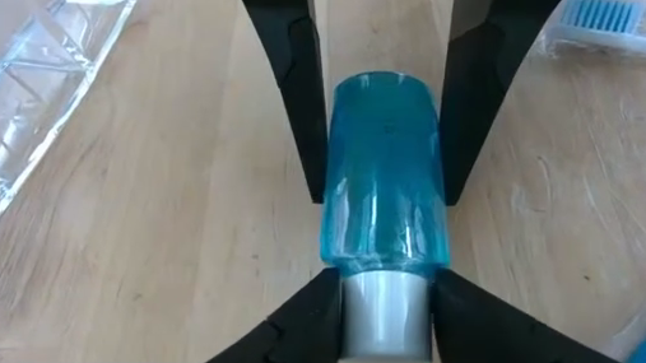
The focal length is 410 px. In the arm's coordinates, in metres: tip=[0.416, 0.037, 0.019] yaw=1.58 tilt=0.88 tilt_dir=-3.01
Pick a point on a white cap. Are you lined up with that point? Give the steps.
White cap: pixel (386, 315)
Spot straight below the gripper: (384, 282)
Error right in the picture ≈ 0.001 m
Error up in the picture ≈ -0.013 m
Picture right, in the arm's axes = (cos(yaw), sin(yaw)) = (cos(1.58), sin(1.58)) = (-0.009, 1.000)
Picture up, in the arm's axes = (-sin(yaw), cos(yaw)) = (-1.000, -0.009)
Move = error right × picture right + error up × picture up = 0.001 × (-0.009, 1.000) + (-0.013) × (-1.000, -0.009) = (0.013, 0.001) m
Target = tip + move = (0.416, 0.037) + (0.013, 0.001) = (0.429, 0.038) m
Distance to move = √(0.013² + 0.001²) = 0.013 m
Lined up (within 0.02 m)? 0.013 < 0.02, so yes
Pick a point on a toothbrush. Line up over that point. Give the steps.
Toothbrush: pixel (599, 22)
Spot straight below the gripper: (384, 282)
Error right in the picture ≈ 0.083 m
Error up in the picture ≈ 0.096 m
Picture right, in the arm's axes = (cos(yaw), sin(yaw)) = (cos(1.58), sin(1.58)) = (-0.009, 1.000)
Picture up, in the arm's axes = (-sin(yaw), cos(yaw)) = (-1.000, -0.009)
Move = error right × picture right + error up × picture up = 0.083 × (-0.009, 1.000) + 0.096 × (-1.000, -0.009) = (-0.097, 0.082) m
Target = tip + move = (0.416, 0.037) + (-0.097, 0.082) = (0.319, 0.119) m
Distance to move = √((-0.097)² + 0.082²) = 0.127 m
Lined up to begin with (within 0.02 m)? 0.127 ≥ 0.02, so no
